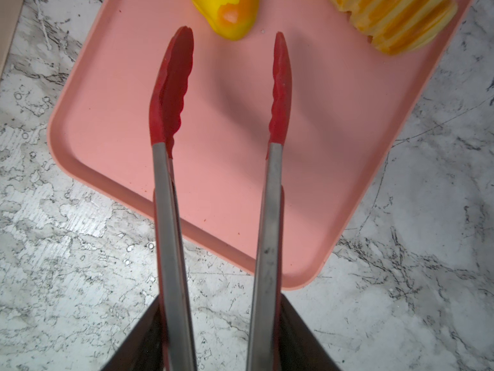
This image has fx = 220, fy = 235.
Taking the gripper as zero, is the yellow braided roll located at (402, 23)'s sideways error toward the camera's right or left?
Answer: right
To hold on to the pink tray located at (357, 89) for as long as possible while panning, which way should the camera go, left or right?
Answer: right
